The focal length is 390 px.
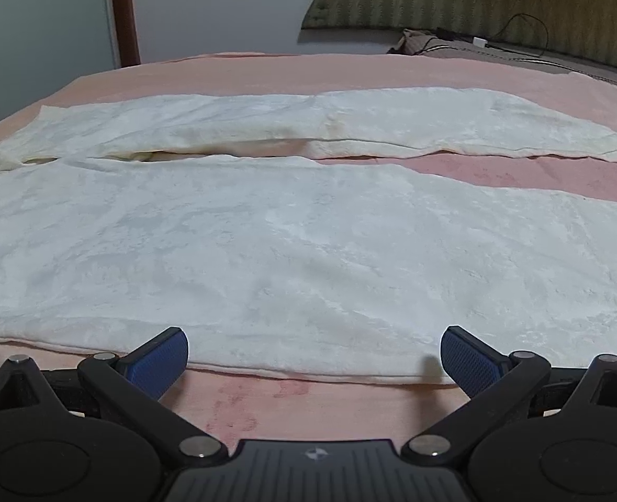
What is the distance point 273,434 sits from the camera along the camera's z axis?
0.14 m

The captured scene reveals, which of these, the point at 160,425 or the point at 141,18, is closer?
the point at 160,425

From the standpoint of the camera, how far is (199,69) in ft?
2.21

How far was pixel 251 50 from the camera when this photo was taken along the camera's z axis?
1.42 meters

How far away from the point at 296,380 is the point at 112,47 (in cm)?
162.5

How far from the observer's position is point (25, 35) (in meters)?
0.77

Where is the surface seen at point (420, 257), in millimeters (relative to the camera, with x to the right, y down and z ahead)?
(60, 4, 204)

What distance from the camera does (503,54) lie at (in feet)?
3.83

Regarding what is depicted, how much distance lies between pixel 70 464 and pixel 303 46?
1.60 metres

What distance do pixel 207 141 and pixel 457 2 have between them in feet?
4.68

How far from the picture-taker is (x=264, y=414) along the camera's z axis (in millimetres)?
142

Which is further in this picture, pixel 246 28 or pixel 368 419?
pixel 246 28

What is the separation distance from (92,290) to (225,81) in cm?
51.9

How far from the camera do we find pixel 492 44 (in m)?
1.25

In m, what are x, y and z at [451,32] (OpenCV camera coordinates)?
(0.545, -0.833, 1.265)

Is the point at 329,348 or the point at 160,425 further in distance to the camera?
the point at 329,348

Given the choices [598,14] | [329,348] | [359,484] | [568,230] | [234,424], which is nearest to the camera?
[359,484]

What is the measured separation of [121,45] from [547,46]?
1794mm

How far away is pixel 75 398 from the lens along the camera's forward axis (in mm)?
81

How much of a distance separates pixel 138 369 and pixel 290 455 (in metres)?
0.06

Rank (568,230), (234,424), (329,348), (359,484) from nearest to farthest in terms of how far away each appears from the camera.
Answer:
1. (359,484)
2. (234,424)
3. (329,348)
4. (568,230)

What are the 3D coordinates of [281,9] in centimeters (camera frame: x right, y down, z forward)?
(-11.1, -93.0, 131.4)

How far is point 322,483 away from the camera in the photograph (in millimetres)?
49
